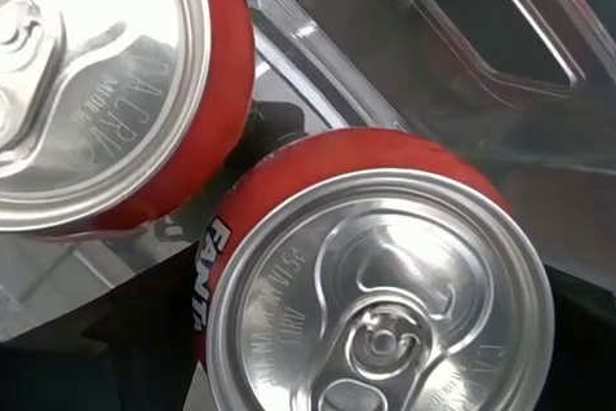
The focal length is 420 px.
Euclidean distance to the red can at (x=376, y=283) from fingertips (mm): 44
